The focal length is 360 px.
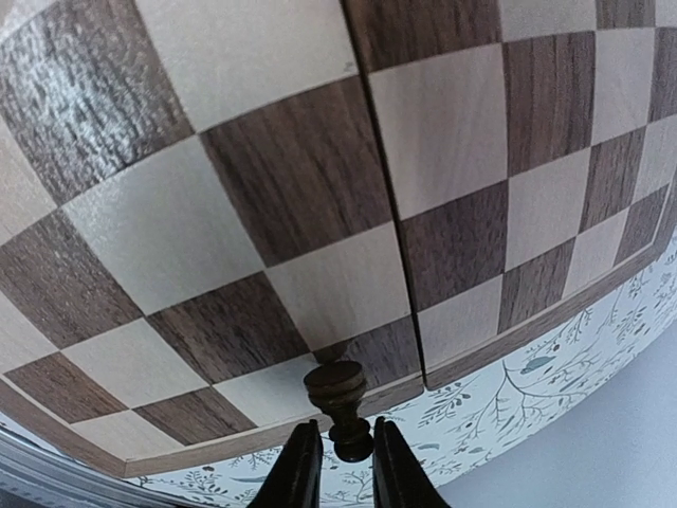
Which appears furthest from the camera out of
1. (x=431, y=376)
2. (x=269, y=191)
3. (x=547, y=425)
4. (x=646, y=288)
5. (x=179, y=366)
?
(x=547, y=425)

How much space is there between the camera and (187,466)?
0.119 meters

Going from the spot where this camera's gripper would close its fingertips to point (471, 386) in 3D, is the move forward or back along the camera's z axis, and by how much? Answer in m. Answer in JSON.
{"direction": "forward", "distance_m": 0.099}

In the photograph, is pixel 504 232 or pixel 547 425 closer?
pixel 504 232

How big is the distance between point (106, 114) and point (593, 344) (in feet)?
1.022

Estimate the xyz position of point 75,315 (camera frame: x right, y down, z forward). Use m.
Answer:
(-0.060, 0.015, 0.066)

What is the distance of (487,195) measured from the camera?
7.6 centimetres

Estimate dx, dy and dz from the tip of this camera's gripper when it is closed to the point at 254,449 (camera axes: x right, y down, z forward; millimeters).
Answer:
(-34, 22, 26)

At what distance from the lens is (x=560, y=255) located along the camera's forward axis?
3.86 inches

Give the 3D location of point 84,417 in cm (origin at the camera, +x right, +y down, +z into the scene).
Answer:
(-8.2, 5.3, 8.7)

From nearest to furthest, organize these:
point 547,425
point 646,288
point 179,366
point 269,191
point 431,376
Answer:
1. point 269,191
2. point 179,366
3. point 431,376
4. point 646,288
5. point 547,425

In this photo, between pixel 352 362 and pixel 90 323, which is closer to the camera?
pixel 90 323

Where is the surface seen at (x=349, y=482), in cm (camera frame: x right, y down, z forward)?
(0.7, 18.3, 24.7)

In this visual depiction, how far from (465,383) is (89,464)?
194 millimetres

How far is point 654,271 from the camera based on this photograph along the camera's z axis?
0.643ft

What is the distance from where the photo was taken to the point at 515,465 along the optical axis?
357mm

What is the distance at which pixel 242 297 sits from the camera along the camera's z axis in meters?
0.075

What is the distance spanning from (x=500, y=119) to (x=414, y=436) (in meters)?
0.214

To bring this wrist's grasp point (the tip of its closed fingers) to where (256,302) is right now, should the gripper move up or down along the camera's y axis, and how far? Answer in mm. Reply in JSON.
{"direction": "up", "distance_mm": 41}

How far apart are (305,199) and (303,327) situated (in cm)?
3.4

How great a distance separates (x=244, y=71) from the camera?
0.049 meters

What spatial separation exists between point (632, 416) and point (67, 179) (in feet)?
1.766

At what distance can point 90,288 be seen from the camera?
63 millimetres

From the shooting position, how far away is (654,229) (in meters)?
0.113

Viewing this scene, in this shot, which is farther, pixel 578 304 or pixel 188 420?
pixel 578 304

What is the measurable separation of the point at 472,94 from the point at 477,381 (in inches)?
6.96

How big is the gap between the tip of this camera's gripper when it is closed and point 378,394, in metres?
0.024
